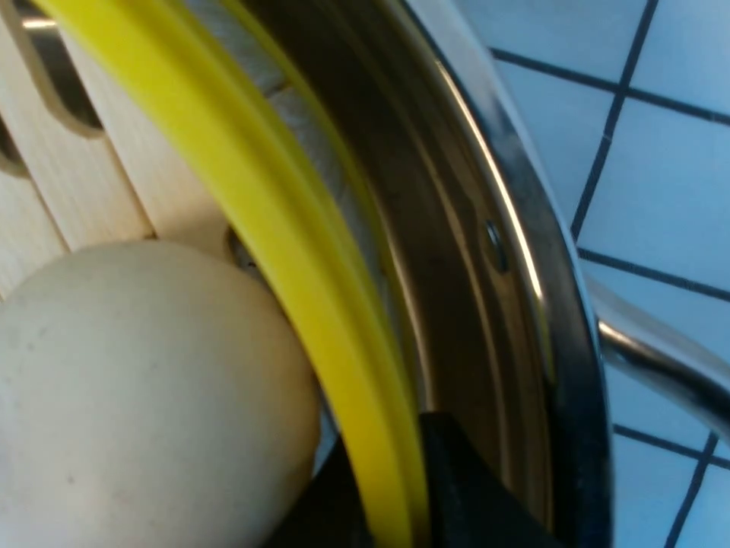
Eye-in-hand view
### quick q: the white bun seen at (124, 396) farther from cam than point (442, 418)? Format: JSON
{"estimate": false}

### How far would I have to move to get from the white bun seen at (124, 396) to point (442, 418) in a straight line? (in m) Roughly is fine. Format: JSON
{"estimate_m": 0.05}

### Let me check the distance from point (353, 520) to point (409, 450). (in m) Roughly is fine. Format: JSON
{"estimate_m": 0.01}

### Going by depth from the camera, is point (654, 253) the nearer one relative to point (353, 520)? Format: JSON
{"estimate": false}

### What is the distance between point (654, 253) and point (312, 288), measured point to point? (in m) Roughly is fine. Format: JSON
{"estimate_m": 0.12}

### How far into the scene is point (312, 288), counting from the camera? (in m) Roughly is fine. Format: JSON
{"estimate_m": 0.07}

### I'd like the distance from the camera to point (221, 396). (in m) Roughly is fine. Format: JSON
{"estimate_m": 0.09}

